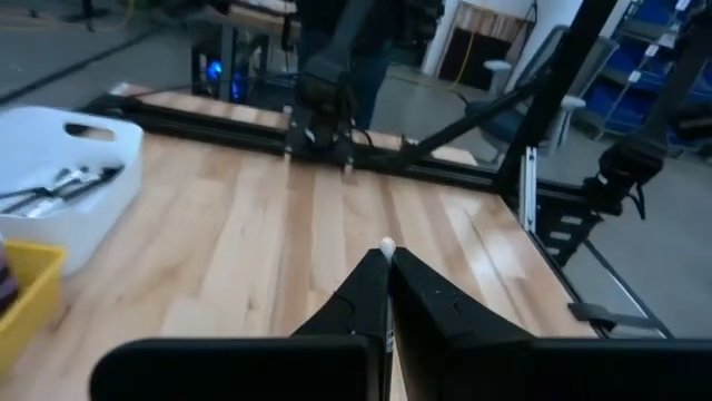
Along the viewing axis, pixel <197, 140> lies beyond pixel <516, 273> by 92 millimetres.
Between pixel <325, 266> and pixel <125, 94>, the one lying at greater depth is pixel <125, 94>.
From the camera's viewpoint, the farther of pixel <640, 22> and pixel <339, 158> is pixel <640, 22>.
